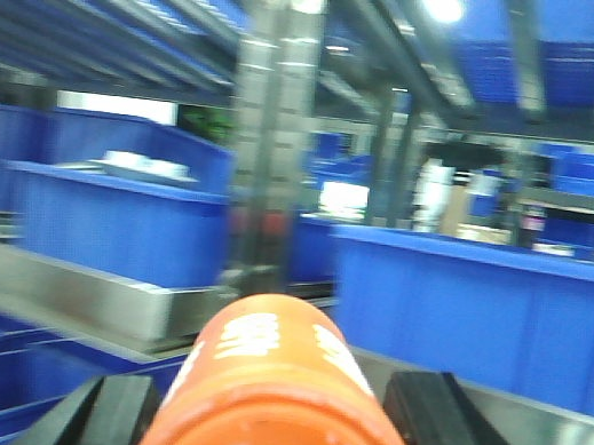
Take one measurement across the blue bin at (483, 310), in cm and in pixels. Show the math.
Real size: about 15.2 cm
Edge pixels: (469, 379), (498, 246)
Size in the image = sqrt((498 - 469)^2 + (379 - 246)^2) = 136 px
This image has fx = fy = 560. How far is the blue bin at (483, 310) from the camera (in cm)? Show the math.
Depth = focal length * real size / size in the image = 560 * 15.2 / 136 = 62.6 cm
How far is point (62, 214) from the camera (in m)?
0.957
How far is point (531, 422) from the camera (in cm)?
58.8
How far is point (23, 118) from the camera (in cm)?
143.5
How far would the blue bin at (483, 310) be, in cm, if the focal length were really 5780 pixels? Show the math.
Depth = focal length * real size / size in the image = 5780 * 15.2 / 136 = 646.0 cm
